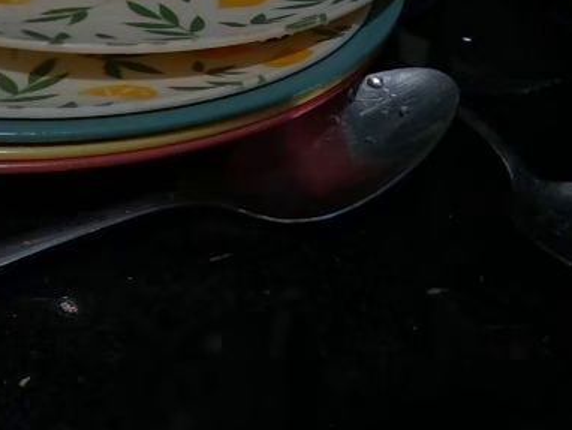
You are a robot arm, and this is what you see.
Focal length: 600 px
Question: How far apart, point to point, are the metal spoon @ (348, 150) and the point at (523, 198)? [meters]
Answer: 0.051 meters

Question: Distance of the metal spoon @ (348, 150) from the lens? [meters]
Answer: 0.159 meters

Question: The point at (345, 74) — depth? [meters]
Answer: 0.165 meters

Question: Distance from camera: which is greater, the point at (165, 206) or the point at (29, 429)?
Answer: the point at (165, 206)

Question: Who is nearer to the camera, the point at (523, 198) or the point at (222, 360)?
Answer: the point at (222, 360)

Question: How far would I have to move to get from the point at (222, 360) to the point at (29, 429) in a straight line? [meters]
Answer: 0.038 meters

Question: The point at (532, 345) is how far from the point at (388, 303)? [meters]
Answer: 0.033 meters

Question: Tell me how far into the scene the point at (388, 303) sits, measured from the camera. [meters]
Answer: 0.135 meters

